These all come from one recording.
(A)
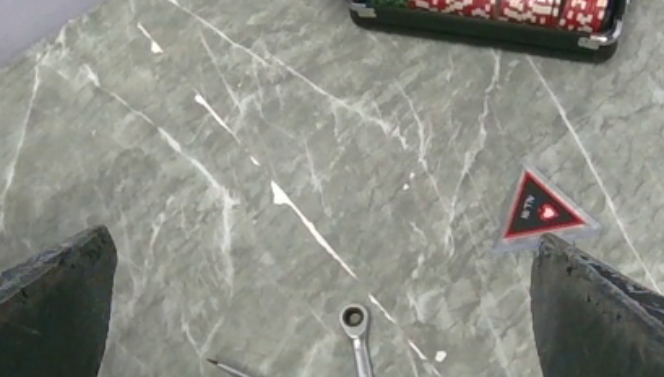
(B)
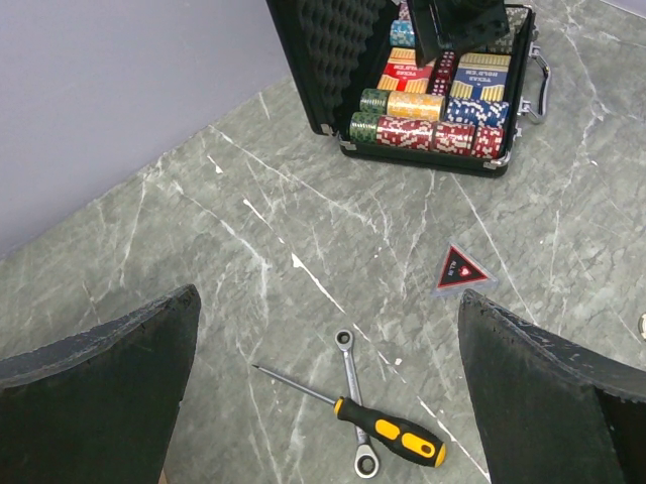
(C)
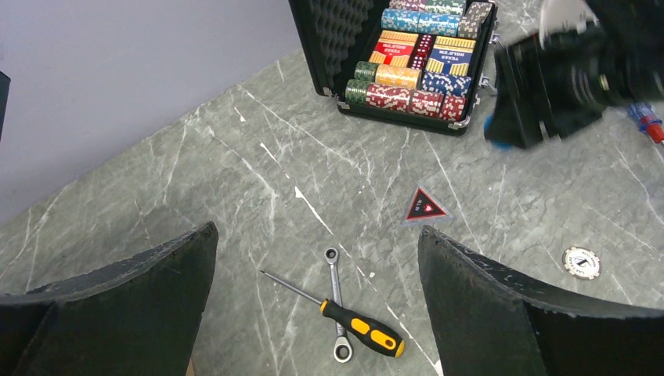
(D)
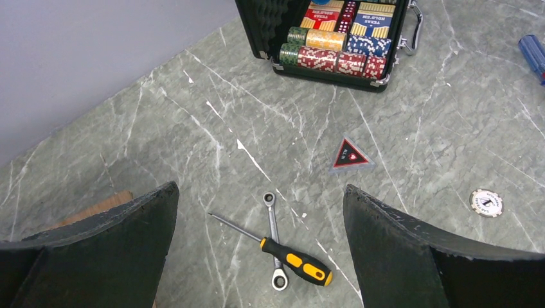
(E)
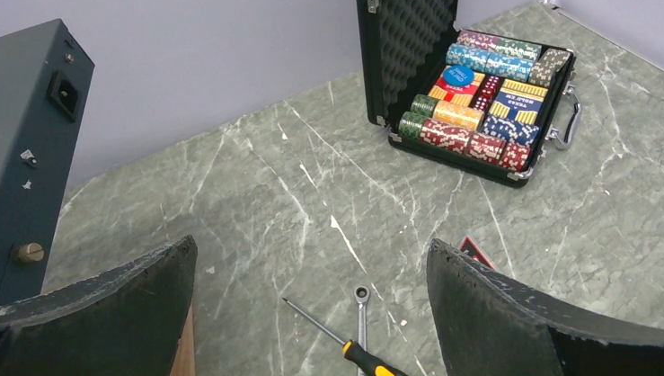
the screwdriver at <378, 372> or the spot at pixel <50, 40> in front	the spot at pixel <50, 40>
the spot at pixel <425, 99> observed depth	601 mm
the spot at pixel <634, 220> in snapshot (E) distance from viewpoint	489 mm
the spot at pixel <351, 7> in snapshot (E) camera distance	651 mm
